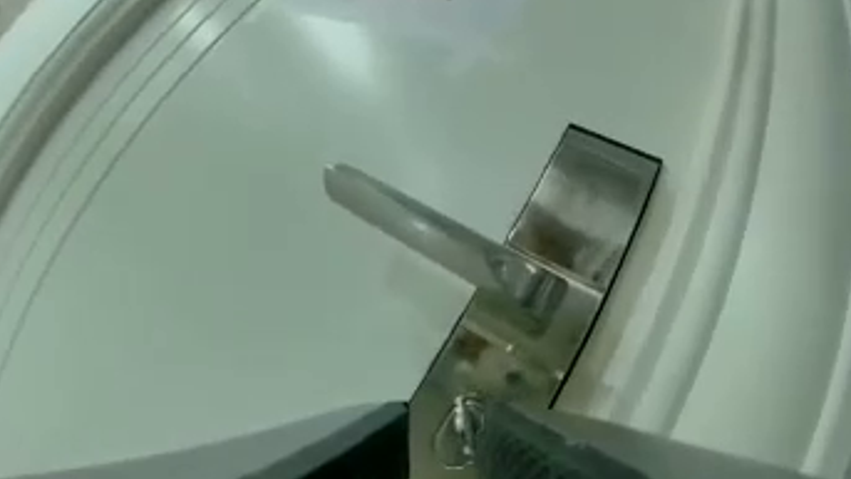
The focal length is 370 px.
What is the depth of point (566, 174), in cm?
23.2
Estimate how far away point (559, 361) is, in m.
0.186
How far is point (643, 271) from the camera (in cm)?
20.0
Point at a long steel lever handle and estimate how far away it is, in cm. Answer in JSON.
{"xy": [477, 259], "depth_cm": 15.7}
